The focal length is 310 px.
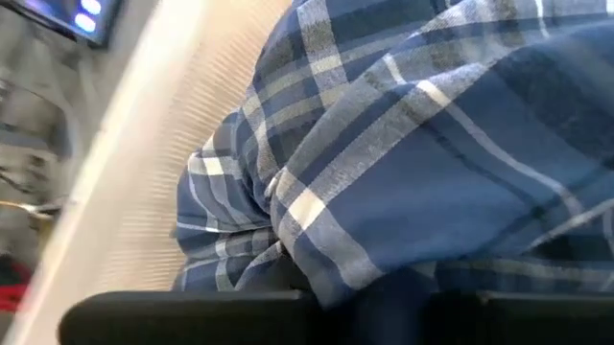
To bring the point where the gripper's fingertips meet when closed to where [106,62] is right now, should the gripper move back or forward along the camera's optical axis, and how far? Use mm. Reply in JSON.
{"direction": "forward", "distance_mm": 1853}

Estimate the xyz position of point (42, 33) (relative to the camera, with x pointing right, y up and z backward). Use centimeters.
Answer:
(-177.3, 94.9, -204.2)

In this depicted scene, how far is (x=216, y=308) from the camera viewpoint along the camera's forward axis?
3.4cm

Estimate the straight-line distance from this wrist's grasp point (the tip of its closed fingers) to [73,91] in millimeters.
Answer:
2625

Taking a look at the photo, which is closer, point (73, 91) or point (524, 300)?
point (524, 300)

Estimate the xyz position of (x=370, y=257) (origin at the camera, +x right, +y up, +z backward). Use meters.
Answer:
(0.013, -0.017, -0.064)

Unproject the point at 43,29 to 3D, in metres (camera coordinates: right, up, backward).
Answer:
(-1.757, 0.969, -2.031)

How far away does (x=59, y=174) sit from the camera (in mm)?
2118

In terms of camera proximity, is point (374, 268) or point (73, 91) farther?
point (73, 91)

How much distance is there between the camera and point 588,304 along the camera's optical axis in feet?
0.114

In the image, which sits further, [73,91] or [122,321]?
[73,91]

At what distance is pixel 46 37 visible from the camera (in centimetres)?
206.6

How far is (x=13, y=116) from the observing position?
233.0 centimetres

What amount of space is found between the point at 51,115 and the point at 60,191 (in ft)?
1.907

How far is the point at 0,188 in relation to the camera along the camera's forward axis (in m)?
2.284

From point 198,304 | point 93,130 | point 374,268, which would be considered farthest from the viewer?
point 93,130

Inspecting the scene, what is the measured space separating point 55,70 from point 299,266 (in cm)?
291.7

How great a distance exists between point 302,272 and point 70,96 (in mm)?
2672

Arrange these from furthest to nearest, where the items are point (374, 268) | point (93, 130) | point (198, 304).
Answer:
point (93, 130) > point (374, 268) > point (198, 304)

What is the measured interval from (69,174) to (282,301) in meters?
2.585

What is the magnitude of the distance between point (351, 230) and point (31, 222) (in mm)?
2933

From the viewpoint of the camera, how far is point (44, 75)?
2.224 m

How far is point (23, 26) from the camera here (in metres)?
1.959

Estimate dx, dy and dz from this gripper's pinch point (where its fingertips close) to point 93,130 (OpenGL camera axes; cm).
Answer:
(-136.9, 30.3, -182.4)

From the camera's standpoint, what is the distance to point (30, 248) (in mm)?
2177
